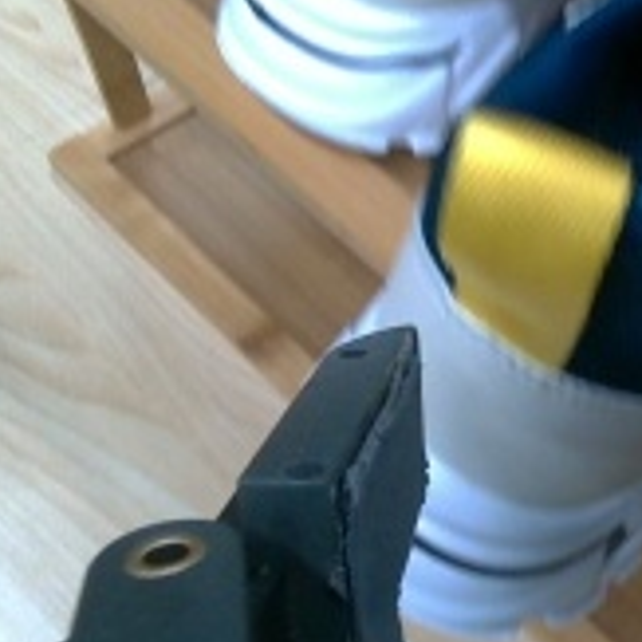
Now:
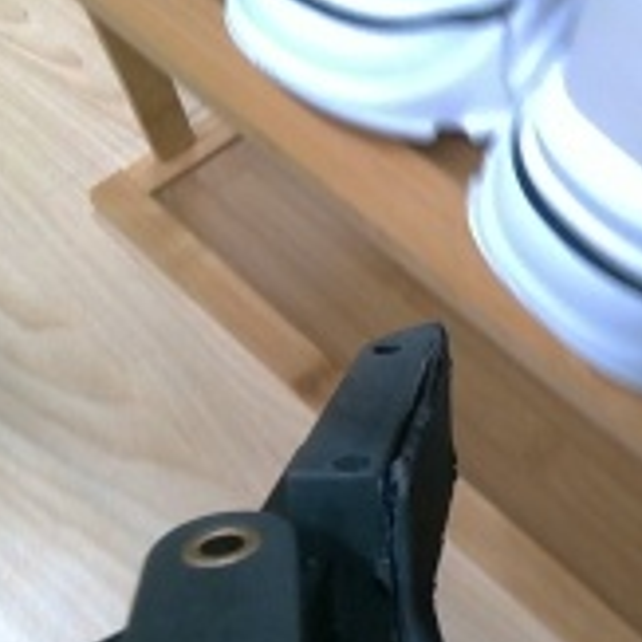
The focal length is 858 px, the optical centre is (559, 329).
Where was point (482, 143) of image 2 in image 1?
[424, 159]
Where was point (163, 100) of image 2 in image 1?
[124, 73]
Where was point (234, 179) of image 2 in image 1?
[187, 150]
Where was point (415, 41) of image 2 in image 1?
[376, 77]
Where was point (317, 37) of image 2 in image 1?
[296, 66]
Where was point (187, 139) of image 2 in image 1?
[143, 109]
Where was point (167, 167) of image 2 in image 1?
[124, 135]
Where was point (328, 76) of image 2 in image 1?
[303, 97]
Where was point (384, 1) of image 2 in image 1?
[352, 44]
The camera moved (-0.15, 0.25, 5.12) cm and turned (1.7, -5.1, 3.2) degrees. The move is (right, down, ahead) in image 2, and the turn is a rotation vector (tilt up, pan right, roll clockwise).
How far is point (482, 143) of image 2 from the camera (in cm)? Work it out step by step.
In image 1: (424, 159)
Lens distortion: small
Without the rotation = (424, 159) rotated by (-1.7, 5.1, -3.2) degrees = (493, 192)
Shift in y = 192 − 143 = 49 px
Pixels from centre = 192 − 329 = -137 px
Depth = (focal length × move down − pixels from centre × move ahead) / shift = (858 × 0.25 − (-137) × 5.12) / 49 = (214.5 − (-701.44)) / 49 = 915.94 / 49 = 18.7 cm
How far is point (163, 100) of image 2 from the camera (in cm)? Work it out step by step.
In image 1: (124, 73)
Lens distortion: small
Without the rotation = (124, 73) rotated by (-1.7, 5.1, -3.2) degrees = (207, 131)
Shift in x = 207 − 163 = 44 px
Pixels from centre = 207 − 559 = -352 px
Depth = (focal length × move right − pixels from centre × move ahead) / shift = (858 × (-0.15) − (-352) × 5.12) / 44 = (-128.7 − (-1802.24)) / 44 = 1673.54 / 44 = 38.0 cm
